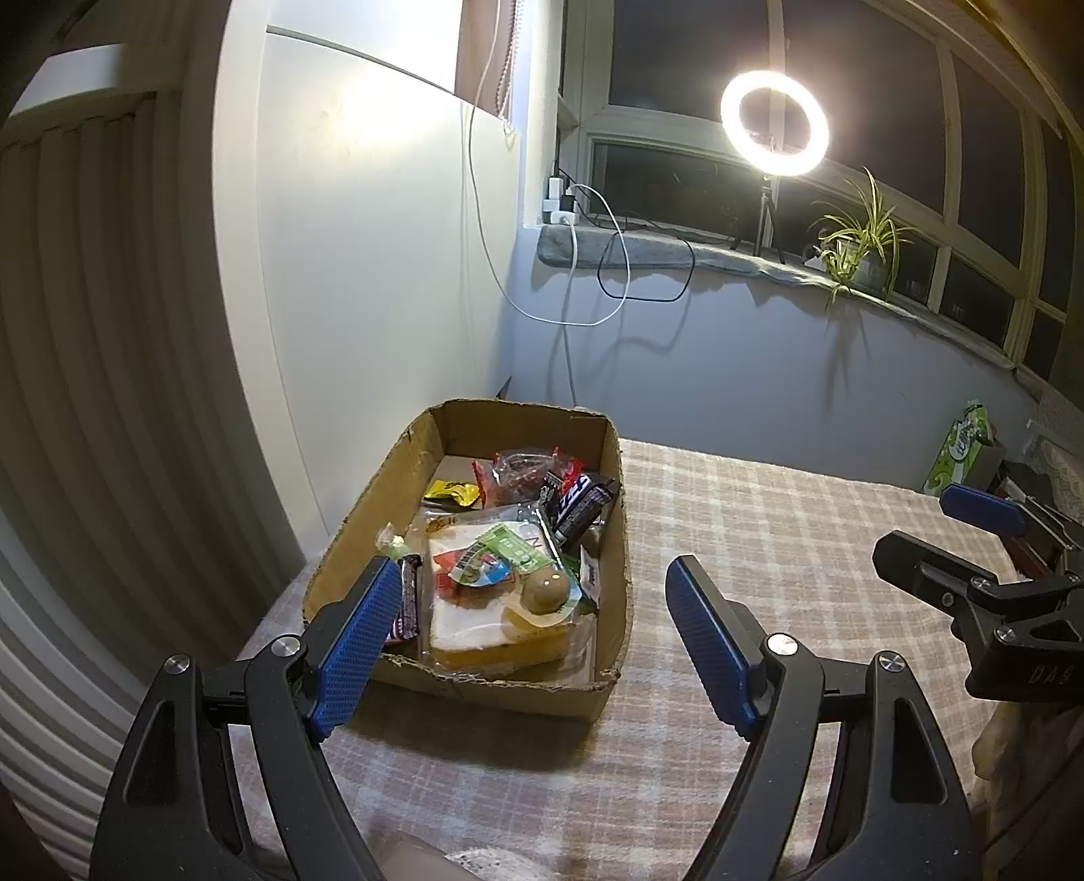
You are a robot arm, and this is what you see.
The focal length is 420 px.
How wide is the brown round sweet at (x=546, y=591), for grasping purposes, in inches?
1.2in

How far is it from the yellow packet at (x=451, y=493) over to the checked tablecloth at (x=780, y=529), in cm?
30.3cm

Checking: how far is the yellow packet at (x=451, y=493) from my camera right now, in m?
0.338m

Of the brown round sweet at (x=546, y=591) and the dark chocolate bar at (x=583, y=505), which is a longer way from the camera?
The dark chocolate bar

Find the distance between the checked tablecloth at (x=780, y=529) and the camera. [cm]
33.9cm

